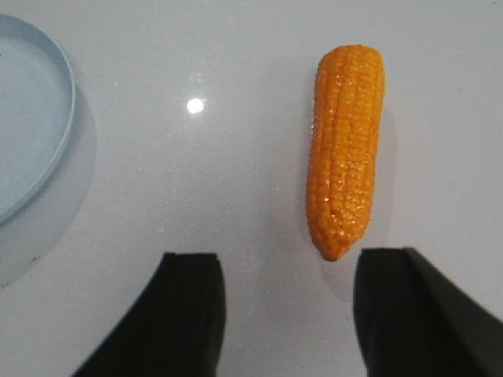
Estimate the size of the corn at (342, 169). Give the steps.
Real size ≈ 13.2 cm
Opposite edges: (335, 260), (353, 45)
Size in pixels = √((353 − 335)² + (260 − 45)²) = 216 px
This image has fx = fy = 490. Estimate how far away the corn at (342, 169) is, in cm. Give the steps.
Distance = focal length × real size / size in pixels = 490 × 13.2 / 216 = 29.9 cm
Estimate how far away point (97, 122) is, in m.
0.342
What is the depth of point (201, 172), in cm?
32.4
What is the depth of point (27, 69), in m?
0.363
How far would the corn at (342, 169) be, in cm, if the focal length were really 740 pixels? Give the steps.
Distance = focal length × real size / size in pixels = 740 × 13.2 / 216 = 45.2 cm
